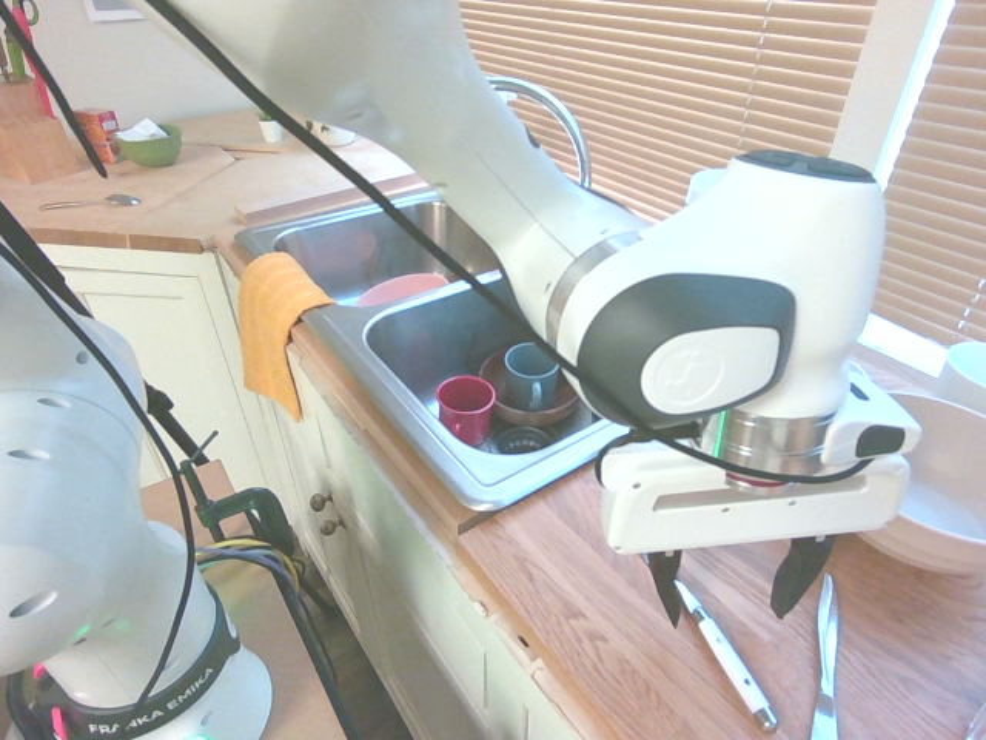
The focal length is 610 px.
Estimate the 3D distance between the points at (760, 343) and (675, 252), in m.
0.058
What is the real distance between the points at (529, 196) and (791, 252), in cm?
14.7
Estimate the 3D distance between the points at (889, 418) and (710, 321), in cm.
17.2
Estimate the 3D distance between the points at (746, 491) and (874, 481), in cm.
8.2
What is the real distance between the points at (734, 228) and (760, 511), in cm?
20.6
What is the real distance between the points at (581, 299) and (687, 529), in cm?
19.8
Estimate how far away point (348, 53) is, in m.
0.205
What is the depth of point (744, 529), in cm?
40.9
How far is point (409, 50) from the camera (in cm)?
22.3
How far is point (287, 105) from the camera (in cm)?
22.5
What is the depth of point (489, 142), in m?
0.332
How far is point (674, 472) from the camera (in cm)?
38.3
